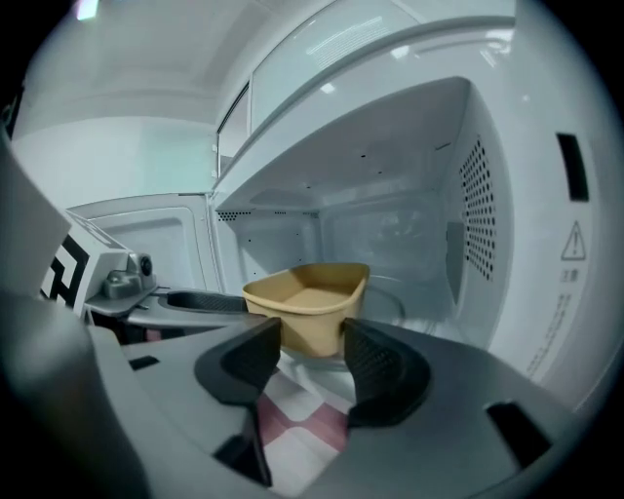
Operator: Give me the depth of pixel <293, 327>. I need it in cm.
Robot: 10 cm
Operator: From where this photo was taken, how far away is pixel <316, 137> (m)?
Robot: 0.07 m
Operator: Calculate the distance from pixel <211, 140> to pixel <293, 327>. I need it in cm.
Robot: 214 cm
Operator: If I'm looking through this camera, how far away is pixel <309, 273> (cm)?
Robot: 21 cm
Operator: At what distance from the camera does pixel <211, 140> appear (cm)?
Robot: 130 cm
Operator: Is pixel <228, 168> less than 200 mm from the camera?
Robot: Yes
